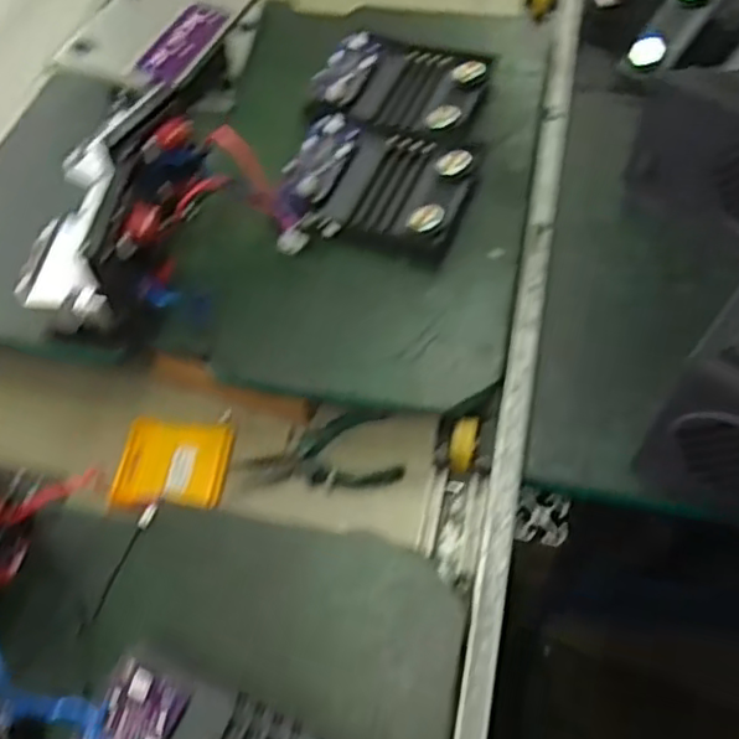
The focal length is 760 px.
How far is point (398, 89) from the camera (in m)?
0.854
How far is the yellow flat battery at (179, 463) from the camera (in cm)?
71.1
